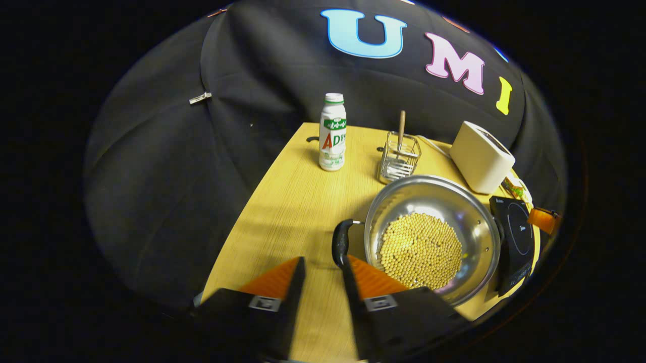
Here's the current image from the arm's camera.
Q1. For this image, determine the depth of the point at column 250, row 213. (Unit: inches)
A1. 11.5

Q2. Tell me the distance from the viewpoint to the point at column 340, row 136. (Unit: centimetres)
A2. 32.2

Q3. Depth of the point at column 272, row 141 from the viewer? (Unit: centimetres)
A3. 70.6

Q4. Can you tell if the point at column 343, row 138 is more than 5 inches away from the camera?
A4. yes

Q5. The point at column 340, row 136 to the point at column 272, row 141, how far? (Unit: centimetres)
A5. 49.1

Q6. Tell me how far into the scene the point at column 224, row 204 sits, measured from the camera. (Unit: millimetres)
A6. 622

